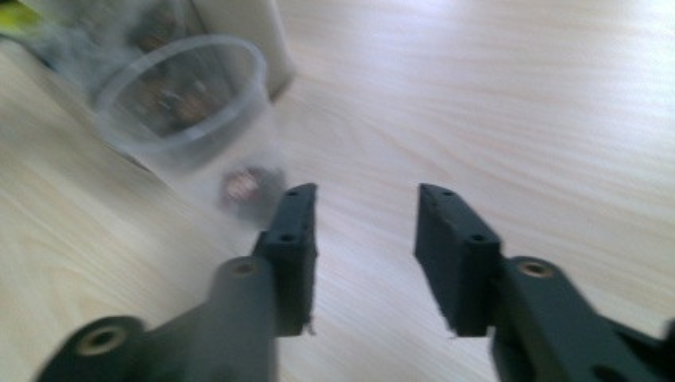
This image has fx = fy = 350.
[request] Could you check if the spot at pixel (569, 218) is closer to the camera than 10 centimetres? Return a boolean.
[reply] false
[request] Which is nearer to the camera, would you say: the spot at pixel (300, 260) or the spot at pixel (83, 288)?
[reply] the spot at pixel (300, 260)
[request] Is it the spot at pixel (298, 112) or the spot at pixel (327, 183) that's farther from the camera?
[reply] the spot at pixel (298, 112)
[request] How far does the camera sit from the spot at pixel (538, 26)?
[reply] 27.8 centimetres
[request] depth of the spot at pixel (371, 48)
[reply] 29.9 centimetres
